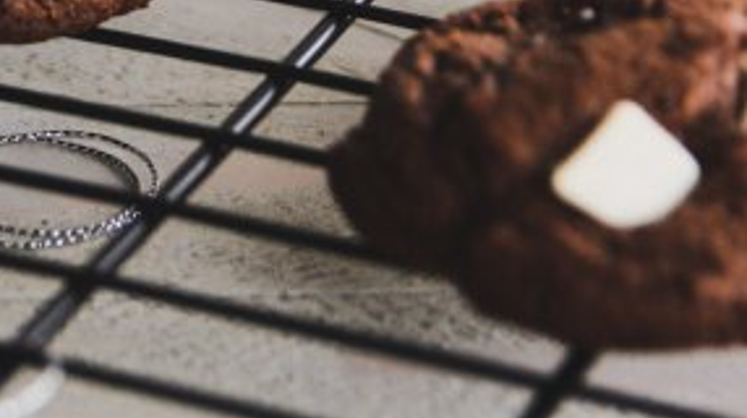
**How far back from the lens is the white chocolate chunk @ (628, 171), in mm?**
449 mm

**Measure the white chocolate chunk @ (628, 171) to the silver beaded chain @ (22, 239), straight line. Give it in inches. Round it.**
4 in

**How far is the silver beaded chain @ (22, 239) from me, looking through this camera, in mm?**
499 mm

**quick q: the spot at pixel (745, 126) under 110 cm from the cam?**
yes

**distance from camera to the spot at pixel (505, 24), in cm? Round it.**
48 cm

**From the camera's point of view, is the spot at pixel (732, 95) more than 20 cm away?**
yes

